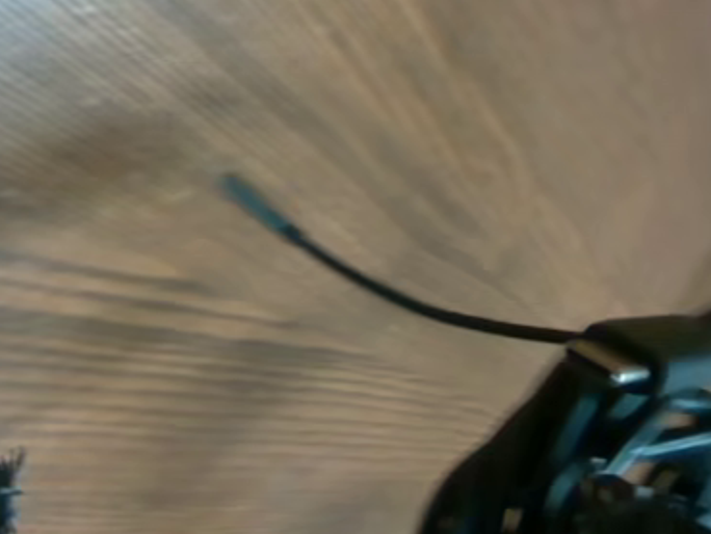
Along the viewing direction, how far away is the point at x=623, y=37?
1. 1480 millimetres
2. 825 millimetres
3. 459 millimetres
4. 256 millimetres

3.

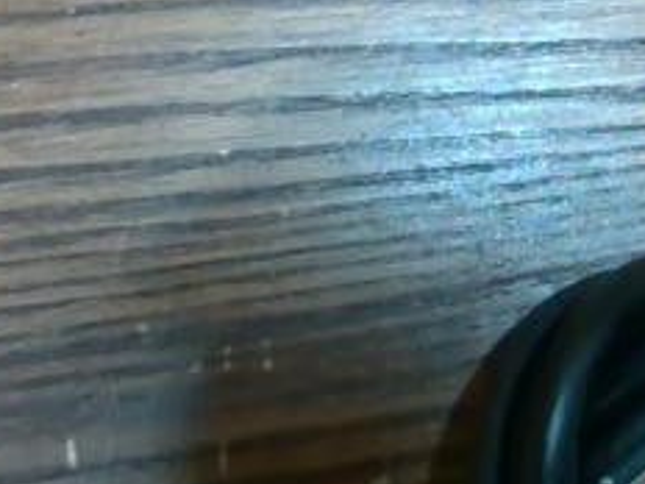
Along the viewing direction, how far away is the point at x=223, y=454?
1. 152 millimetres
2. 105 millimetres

2.

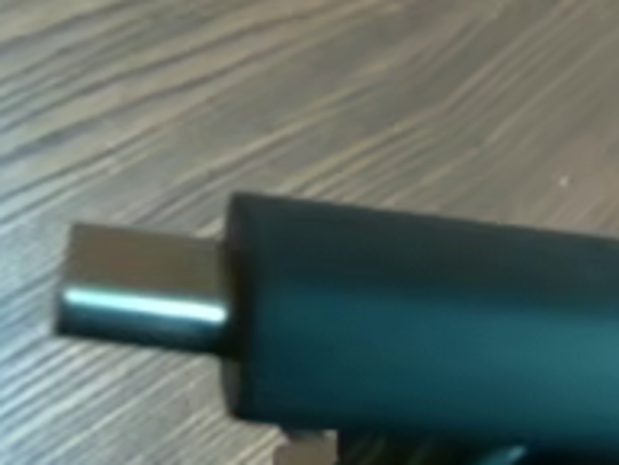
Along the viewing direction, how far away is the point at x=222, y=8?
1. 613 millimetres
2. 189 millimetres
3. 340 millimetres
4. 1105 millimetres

3.

